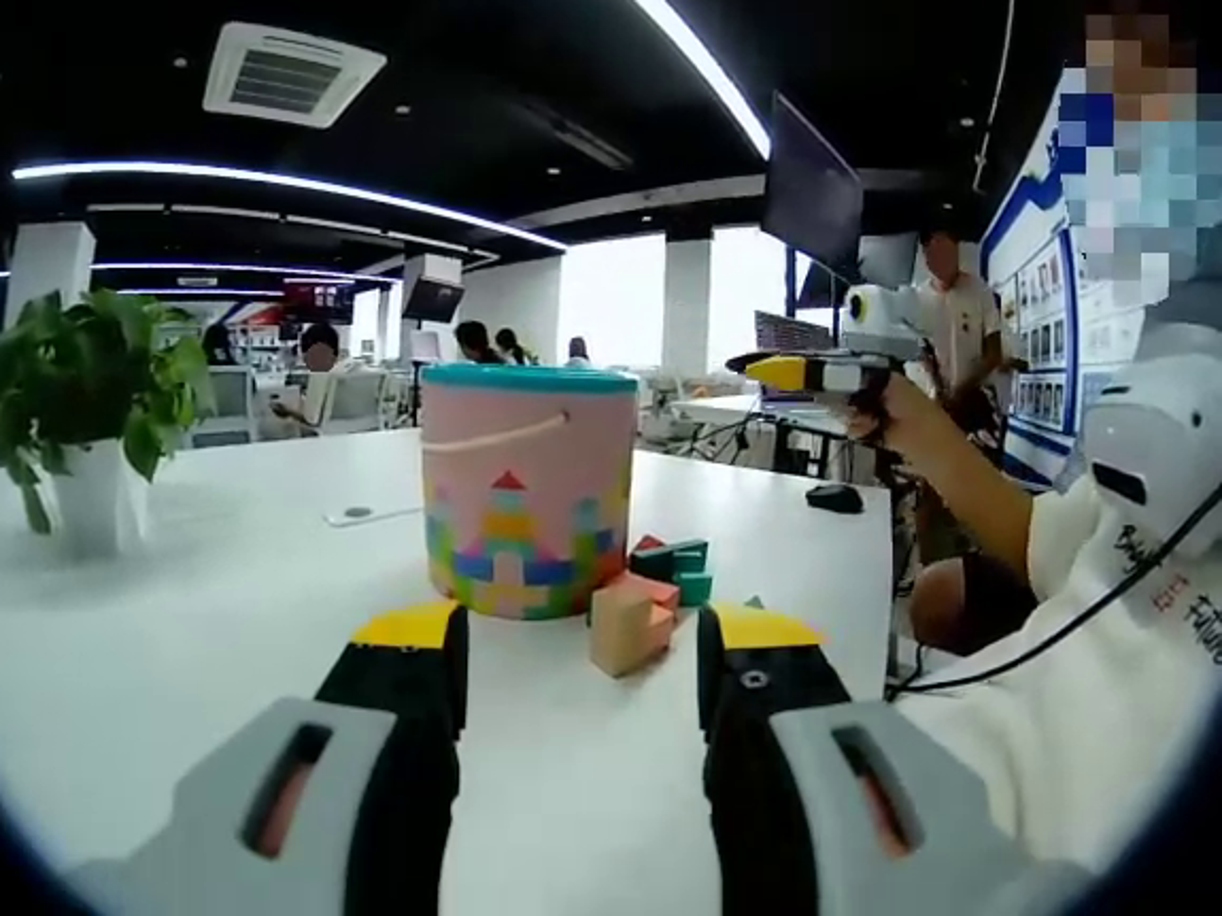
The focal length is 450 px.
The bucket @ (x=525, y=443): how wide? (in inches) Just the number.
6.7
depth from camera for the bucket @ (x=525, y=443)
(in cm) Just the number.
32.3
